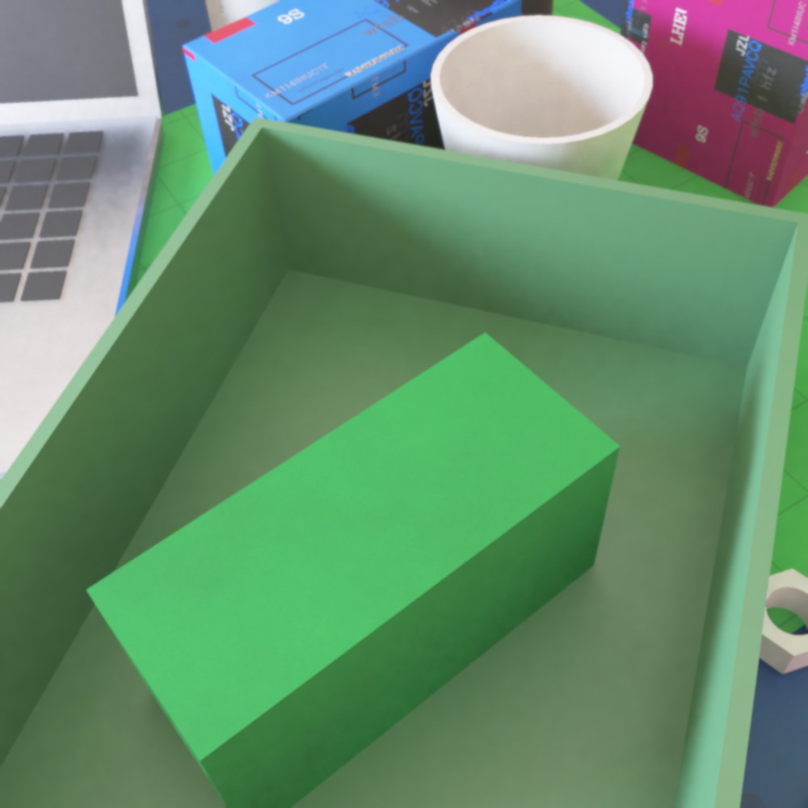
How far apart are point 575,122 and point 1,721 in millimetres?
313

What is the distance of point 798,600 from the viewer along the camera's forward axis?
31.0 cm

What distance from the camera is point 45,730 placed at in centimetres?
30.0

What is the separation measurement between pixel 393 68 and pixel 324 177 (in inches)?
2.30

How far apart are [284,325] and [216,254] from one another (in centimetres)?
5.5

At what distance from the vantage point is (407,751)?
0.29 m

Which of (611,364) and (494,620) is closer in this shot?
(494,620)

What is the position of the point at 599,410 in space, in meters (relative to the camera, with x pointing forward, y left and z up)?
(0.365, -0.073, -0.002)

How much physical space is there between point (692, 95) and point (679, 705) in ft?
0.86

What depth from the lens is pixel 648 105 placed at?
1.458 feet

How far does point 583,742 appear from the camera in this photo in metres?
0.29

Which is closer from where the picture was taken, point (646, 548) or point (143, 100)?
point (646, 548)

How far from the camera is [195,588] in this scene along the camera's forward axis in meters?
0.25

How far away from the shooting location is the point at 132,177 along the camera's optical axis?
1.470 ft

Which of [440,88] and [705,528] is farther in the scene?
[440,88]

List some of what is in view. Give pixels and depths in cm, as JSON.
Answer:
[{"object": "cup", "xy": [542, 94], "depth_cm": 41.7}]

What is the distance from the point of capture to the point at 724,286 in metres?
0.35

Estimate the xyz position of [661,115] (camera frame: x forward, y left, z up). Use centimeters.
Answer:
(44.3, -11.5, 12.9)
